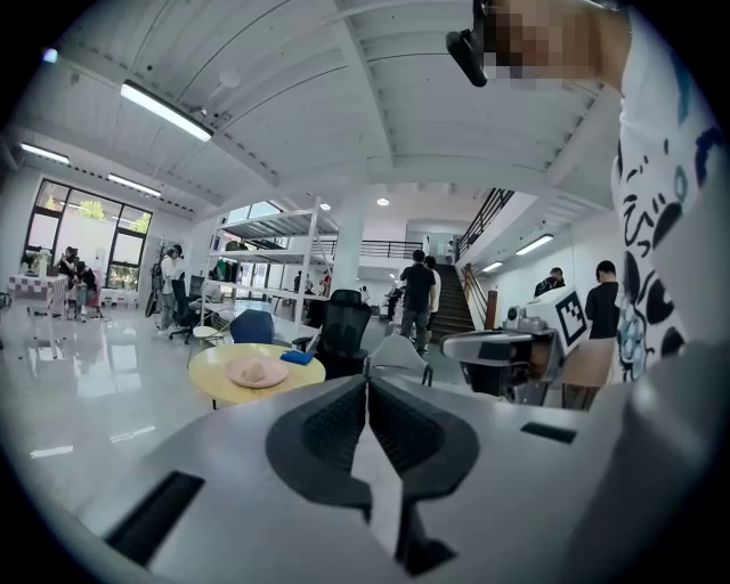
The camera is separated from point <408, 229> by 7.66 m.
The range from the camera to point <324, 167> is 2.21 m.
From the lens, point <323, 175> is about 2.19 m away.
The z-distance from the camera to point <343, 237> is 1.99 m.
